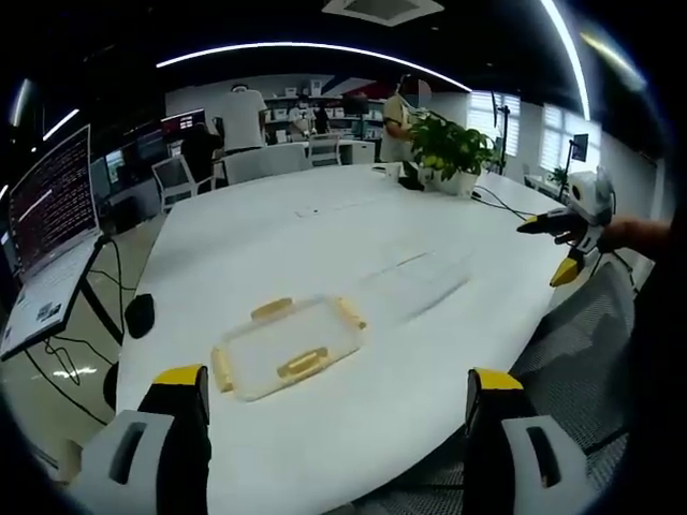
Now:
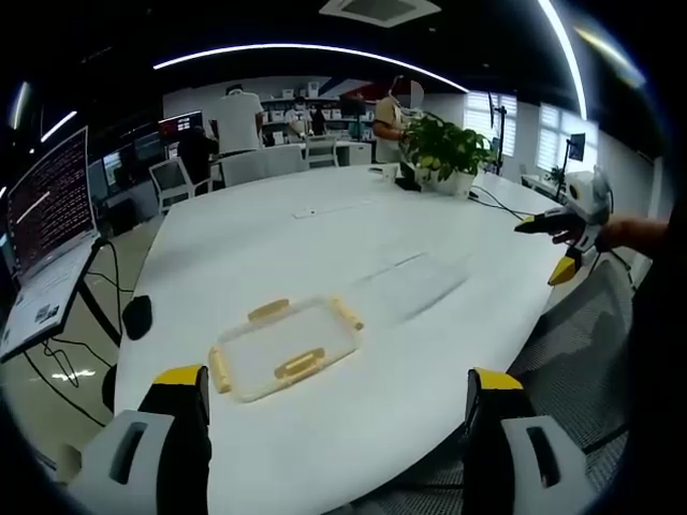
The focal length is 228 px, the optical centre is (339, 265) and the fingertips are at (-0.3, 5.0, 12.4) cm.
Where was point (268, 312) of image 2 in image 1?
[271, 311]
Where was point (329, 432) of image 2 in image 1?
[326, 432]
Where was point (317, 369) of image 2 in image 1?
[320, 368]
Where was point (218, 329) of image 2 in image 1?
[221, 328]
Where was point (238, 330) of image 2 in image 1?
[241, 329]
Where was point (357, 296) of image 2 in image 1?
[361, 295]
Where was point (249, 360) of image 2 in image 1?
[251, 359]
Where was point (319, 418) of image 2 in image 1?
[317, 418]
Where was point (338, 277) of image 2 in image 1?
[339, 277]
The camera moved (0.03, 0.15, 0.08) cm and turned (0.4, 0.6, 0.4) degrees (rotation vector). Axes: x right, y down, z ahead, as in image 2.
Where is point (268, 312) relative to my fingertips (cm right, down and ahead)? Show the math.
In image 1: (271, 311)
Lens distortion: small
Without the rotation = (271, 311) rotated by (-0.4, -0.6, -0.4) degrees = (269, 313)
Shift in x = 269 - 268 = 1 px, too small to triangulate
Depth by eye ≈ 29.0 cm
Right of the camera ≈ -9.5 cm
Down from the camera ≈ 6.3 cm
From the fingertips = (right, down, depth) - fingertips = (-9.5, 6.3, 29.0) - (-0.3, 5.0, 12.4) = (-9.2, 1.3, 16.6) cm
Would closing now pinch that exact spot? no
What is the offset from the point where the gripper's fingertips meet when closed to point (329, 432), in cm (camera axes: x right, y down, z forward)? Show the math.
In image 1: (326, 432)
Lens distortion: too large to triangulate
Depth by eye ≈ 18.1 cm
Right of the camera ≈ -1.1 cm
Down from the camera ≈ 16.6 cm
From the fingertips = (right, down, depth) - fingertips = (-1.1, 16.6, 18.1) - (-0.3, 5.0, 12.4) = (-0.8, 11.6, 5.7) cm
Would closing now pinch that exact spot? no
